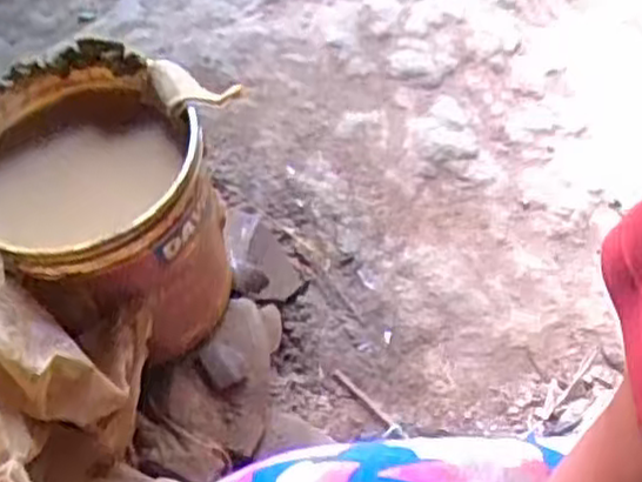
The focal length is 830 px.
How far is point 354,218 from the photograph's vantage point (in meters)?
0.83

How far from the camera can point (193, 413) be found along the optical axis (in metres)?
0.68

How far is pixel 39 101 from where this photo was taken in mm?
602

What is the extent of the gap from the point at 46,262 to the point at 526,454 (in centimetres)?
30.9

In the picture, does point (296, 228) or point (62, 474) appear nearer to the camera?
point (62, 474)

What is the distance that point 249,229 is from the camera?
75.6cm

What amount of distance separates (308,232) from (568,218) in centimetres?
27.2

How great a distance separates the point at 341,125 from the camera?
2.813 feet

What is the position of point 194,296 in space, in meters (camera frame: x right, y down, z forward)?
(-0.098, 0.043, 0.647)

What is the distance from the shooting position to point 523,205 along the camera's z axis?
85.3 centimetres

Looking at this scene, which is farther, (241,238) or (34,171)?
(241,238)

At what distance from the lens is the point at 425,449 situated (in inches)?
14.89

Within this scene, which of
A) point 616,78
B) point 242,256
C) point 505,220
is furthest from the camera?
point 616,78

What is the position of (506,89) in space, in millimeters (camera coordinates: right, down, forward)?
(200, -164, 892)

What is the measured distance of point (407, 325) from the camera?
2.653 feet

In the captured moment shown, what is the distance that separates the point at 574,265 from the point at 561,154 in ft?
0.41

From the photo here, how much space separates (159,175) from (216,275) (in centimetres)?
9.3

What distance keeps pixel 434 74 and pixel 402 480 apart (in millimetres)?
605

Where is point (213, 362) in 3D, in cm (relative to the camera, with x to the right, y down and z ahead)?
(-8.9, 10.1, 69.7)

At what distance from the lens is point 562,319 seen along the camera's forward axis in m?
0.82

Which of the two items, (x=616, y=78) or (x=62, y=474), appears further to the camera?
(x=616, y=78)

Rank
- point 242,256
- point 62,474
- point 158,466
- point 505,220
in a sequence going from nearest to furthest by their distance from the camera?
1. point 62,474
2. point 158,466
3. point 242,256
4. point 505,220

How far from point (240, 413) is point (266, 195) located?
0.700 ft
